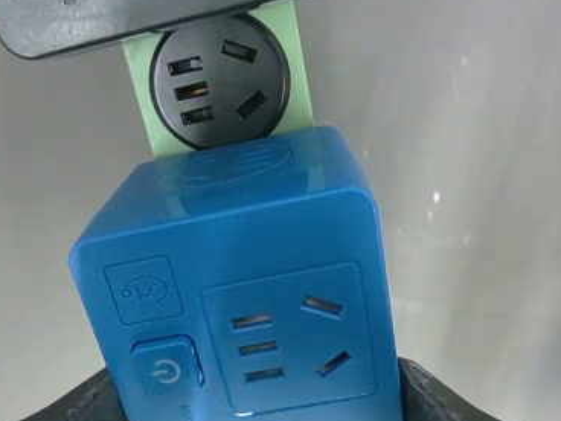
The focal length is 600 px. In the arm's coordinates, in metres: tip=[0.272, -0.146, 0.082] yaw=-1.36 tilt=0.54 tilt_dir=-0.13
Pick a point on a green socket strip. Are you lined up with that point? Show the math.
Green socket strip: pixel (223, 83)
Spot straight below the gripper: (263, 375)
Gap right in the picture ≈ -0.005 m
Gap up in the picture ≈ 0.069 m
Picture right, in the arm's axes = (cos(yaw), sin(yaw)) = (cos(-1.36), sin(-1.36)) = (0.209, -0.978)
Picture up, in the arm's axes = (-sin(yaw), cos(yaw)) = (0.978, 0.209)
Move = gap right · picture right + gap up · picture up = -0.005 · (0.209, -0.978) + 0.069 · (0.978, 0.209) = (0.066, 0.019) m
Goal = tip + move = (0.272, -0.146) + (0.066, 0.019) = (0.338, -0.127) m
Distance to move = √(0.066² + 0.019²) = 0.069 m
Lined up (within 0.02 m)? 0.069 ≥ 0.02, so no
